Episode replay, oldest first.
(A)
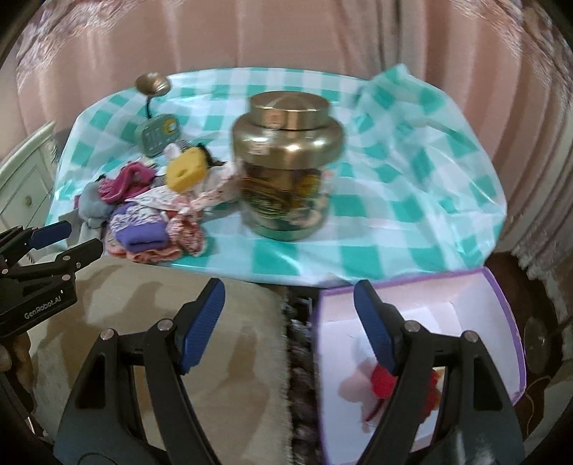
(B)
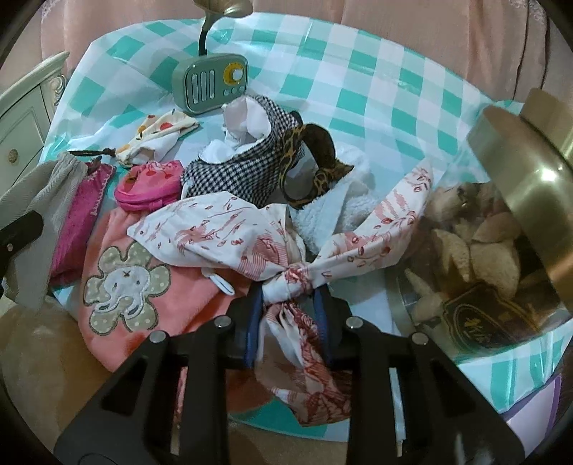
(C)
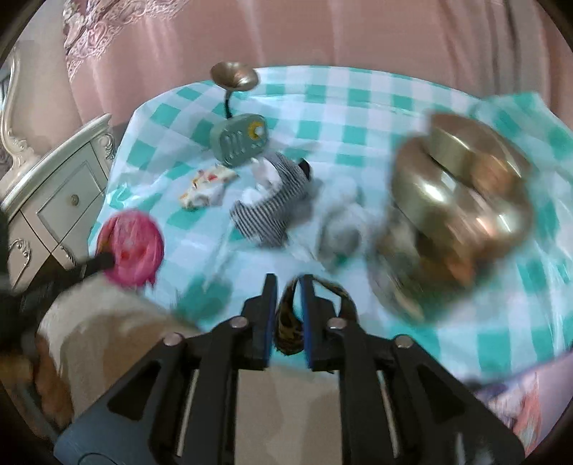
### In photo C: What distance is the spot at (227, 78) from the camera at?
32.4 centimetres

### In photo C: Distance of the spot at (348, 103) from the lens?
47.4 centimetres

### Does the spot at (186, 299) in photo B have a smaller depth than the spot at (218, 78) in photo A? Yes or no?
yes

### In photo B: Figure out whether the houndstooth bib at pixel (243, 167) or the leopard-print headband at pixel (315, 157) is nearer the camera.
the houndstooth bib

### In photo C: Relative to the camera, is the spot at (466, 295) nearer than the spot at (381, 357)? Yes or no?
no

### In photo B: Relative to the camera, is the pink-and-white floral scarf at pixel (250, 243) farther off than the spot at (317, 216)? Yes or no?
no

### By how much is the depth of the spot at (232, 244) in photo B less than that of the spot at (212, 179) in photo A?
20.8 centimetres

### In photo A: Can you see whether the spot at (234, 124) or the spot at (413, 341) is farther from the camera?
the spot at (234, 124)

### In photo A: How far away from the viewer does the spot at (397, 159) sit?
44.0 centimetres

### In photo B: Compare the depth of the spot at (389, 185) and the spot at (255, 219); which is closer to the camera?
the spot at (255, 219)

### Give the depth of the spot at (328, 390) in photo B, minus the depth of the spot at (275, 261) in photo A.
-20.1 centimetres

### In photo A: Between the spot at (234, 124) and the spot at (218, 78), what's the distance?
49.0 centimetres

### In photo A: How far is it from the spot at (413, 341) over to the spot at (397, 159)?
46.6 centimetres

